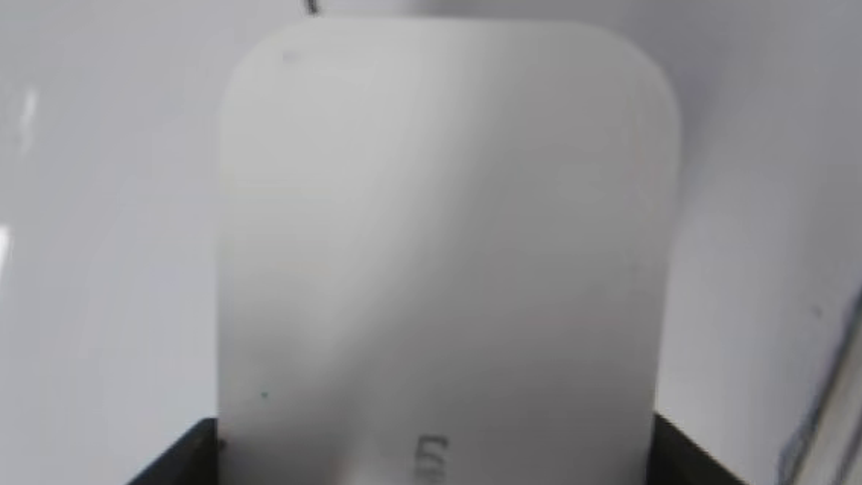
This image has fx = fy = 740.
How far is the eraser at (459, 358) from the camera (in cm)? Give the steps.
True size ≈ 6.0 cm
Edge pixels: (219, 358), (657, 358)
Apparent size = 657 - 219 = 438 px
Distance = focal length × true size / apparent size = 740 × 6.0 / 438 = 10.1 cm
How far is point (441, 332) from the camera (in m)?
0.10
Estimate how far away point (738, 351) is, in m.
0.22
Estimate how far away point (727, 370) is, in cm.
21.9
